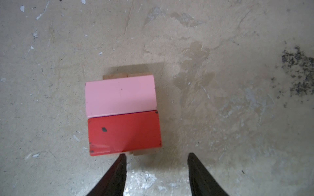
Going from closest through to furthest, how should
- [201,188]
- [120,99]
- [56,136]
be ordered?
[201,188]
[120,99]
[56,136]

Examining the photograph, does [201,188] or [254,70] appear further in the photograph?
[254,70]

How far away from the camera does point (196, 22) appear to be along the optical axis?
0.443ft

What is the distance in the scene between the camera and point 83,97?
0.123 meters

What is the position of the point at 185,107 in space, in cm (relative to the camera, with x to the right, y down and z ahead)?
(3.2, 1.1, 12.5)

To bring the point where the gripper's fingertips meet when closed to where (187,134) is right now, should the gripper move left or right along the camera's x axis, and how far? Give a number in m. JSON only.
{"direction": "right", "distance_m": 0.036}

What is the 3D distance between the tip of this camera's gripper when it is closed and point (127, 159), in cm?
4.1

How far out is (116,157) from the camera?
4.67 inches

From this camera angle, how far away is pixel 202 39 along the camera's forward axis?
133 millimetres

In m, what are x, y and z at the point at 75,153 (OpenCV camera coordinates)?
(-0.087, 0.056, 0.118)

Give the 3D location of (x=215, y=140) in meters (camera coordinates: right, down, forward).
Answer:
(0.066, 0.045, 0.123)

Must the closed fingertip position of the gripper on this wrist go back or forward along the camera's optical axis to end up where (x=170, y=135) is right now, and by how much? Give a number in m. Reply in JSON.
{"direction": "forward", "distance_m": 0.028}

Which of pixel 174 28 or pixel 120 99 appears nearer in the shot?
pixel 120 99

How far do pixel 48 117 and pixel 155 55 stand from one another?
0.134m

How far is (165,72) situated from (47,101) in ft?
0.440

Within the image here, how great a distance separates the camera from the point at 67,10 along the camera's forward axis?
0.132 metres

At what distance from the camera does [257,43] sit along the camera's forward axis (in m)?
0.135

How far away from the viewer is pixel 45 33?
129 mm

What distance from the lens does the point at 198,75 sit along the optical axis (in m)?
0.129

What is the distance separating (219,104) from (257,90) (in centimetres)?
4.9

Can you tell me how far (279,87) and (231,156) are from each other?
96 mm

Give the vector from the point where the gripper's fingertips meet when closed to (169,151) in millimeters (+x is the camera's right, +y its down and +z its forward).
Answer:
(15, 5, 26)

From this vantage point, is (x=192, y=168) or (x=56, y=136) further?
(x=56, y=136)

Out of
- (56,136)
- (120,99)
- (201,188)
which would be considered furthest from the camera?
(56,136)

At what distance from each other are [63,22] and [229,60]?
7.92 inches

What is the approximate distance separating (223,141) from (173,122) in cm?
6.0

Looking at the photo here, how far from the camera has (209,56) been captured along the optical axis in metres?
0.132
